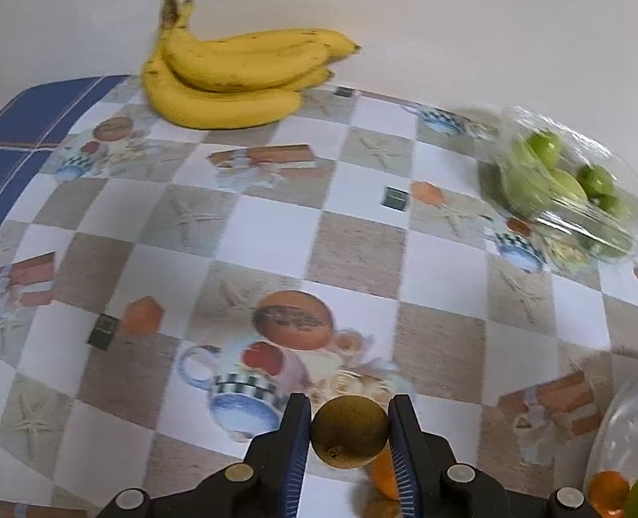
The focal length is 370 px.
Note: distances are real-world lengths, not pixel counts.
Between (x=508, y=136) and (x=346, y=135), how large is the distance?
155 millimetres

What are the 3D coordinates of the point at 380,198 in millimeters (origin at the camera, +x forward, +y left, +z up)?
(296, -50, 51)

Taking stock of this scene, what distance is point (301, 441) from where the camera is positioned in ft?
0.301

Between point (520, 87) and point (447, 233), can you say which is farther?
point (520, 87)

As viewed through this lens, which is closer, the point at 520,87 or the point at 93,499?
the point at 93,499

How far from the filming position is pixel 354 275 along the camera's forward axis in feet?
0.836

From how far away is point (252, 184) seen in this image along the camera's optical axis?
0.295 metres

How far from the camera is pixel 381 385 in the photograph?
0.214m

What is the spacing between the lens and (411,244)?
0.893 feet

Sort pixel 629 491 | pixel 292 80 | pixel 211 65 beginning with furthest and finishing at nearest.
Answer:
pixel 292 80 → pixel 211 65 → pixel 629 491

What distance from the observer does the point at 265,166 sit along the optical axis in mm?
309

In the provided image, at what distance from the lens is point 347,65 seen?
375mm

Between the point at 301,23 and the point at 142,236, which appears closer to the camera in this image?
the point at 142,236

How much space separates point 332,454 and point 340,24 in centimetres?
39.6

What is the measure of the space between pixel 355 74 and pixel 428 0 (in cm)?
12.3

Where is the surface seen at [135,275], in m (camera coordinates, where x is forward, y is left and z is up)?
(0.245, 0.135, -0.009)

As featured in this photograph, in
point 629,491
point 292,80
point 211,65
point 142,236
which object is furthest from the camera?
point 292,80

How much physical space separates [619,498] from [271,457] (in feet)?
0.807

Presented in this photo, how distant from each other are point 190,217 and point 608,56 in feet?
1.507

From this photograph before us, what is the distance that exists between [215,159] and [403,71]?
228 mm

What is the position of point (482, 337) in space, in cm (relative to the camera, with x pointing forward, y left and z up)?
(23.4, -11.5, -5.4)

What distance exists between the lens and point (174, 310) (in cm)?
23.2

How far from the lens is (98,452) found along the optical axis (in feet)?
0.579
